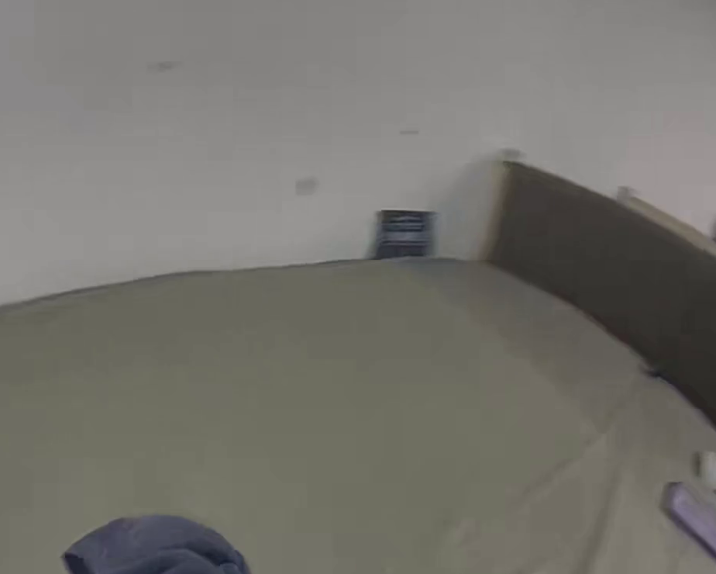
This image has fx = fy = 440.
Q: what depth is pixel (x=423, y=118) at
Give it in m. Return JSON.
A: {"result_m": 1.146}
Q: From the camera, how far is pixel (x=470, y=171)? Give it in m. Return JSON.
A: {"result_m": 1.276}
Q: So how far away from us is pixel (x=116, y=115) in this picture? Give it in m. Return JSON.
A: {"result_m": 0.797}
